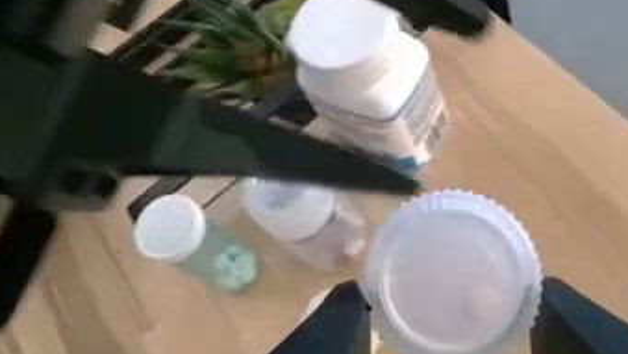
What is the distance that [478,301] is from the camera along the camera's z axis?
0.09 m

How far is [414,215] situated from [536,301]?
0.96 inches

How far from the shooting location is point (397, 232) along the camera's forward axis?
9.6 centimetres

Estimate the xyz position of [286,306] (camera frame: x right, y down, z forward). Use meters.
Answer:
(-0.012, 0.059, 0.273)

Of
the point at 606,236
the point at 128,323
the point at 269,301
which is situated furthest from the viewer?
the point at 128,323

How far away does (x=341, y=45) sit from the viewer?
221 mm

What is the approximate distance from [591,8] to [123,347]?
54.30 inches

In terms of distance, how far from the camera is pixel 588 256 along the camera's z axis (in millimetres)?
237

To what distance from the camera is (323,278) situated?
0.27m

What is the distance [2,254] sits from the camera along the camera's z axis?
0.15m

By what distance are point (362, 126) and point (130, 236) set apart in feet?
1.04

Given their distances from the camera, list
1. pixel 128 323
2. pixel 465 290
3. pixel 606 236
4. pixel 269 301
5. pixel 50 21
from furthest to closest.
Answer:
pixel 128 323 → pixel 269 301 → pixel 606 236 → pixel 50 21 → pixel 465 290

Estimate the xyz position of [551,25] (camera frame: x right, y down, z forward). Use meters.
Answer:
(0.590, -0.379, 1.441)

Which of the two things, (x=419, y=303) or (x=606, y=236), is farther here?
(x=606, y=236)

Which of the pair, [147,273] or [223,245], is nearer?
[223,245]

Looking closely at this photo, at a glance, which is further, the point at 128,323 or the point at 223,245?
the point at 128,323

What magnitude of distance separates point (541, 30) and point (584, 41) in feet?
0.36

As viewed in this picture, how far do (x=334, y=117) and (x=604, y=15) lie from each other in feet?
4.58

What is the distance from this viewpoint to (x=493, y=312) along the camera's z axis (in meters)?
0.09

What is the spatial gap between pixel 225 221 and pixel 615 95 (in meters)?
1.26

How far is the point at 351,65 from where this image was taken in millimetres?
219

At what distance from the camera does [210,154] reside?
0.13 meters

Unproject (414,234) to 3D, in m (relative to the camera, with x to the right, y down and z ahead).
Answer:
(0.016, 0.009, 0.095)
